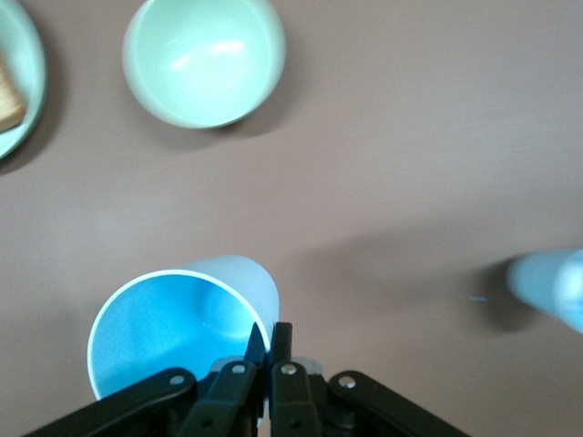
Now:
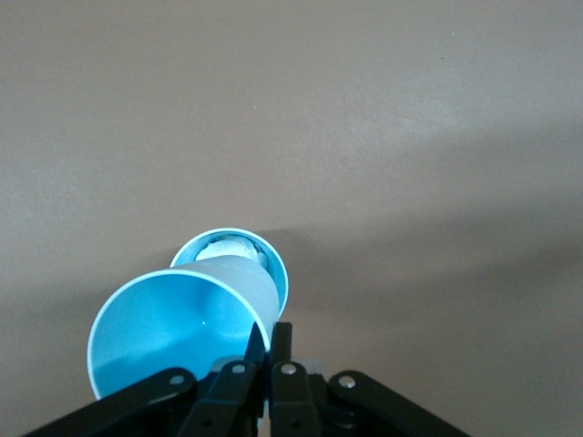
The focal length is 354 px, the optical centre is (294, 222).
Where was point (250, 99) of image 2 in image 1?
[543, 144]
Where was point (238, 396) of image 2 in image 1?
on the gripper
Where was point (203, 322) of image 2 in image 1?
moved
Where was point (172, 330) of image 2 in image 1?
moved
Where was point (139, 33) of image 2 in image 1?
[458, 100]
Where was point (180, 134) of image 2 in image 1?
[492, 175]
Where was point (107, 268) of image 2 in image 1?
[442, 281]
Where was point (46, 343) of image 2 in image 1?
[401, 341]
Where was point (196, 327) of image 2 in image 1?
moved
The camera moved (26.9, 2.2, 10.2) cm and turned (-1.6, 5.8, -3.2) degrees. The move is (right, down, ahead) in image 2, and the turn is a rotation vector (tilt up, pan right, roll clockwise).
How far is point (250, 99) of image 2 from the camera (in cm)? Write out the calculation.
Same point in image 1: (543, 144)
Lens distortion: small
Without the rotation = (543, 144) rotated by (1.6, -5.8, 3.2) degrees = (498, 151)
Disparity in x = 498 - 250 = 248 px
Pixels from centre = 498 - 294 = 204 px
Depth = (focal length * move right - pixels from centre * move ahead) / disparity = (354 * 26.9 - 204 * 10.2) / 248 = (9522.6 - 2080.8) / 248 = 7441.8 / 248 = 30.0 cm
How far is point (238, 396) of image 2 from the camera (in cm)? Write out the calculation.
Same point in image 1: it moves with the camera, so can't triangulate
Estimated depth ≈ 10.4 cm
